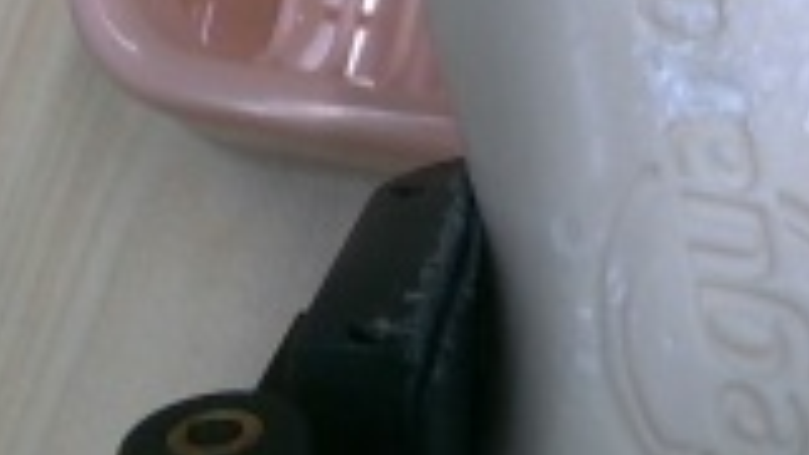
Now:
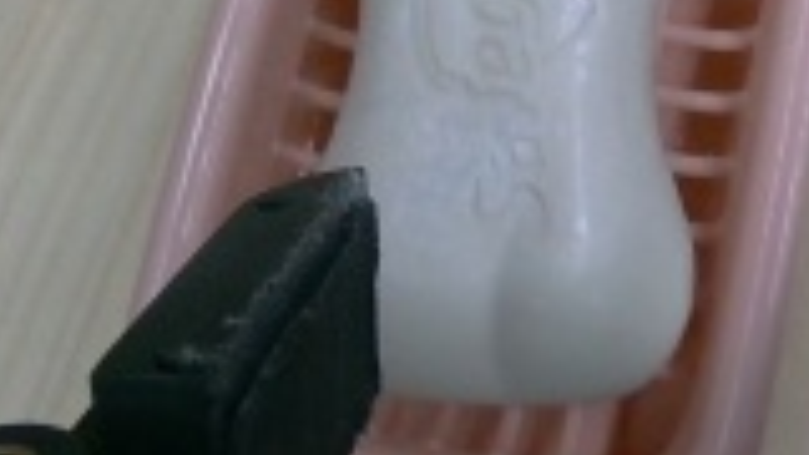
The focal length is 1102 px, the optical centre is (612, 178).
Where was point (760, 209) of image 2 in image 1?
out of view
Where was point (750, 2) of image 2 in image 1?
out of view
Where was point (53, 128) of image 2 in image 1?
out of view
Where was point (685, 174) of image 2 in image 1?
out of view
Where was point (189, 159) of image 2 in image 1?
out of view
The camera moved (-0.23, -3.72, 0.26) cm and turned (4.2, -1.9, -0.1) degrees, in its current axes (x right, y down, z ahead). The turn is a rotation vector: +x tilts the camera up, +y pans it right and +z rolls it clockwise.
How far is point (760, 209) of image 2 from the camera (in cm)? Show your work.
Match in image 1: out of view, so can't triangulate
Depth ≈ 14.2 cm
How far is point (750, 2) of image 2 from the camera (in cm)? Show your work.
Match in image 1: out of view, so can't triangulate
Depth ≈ 16.3 cm
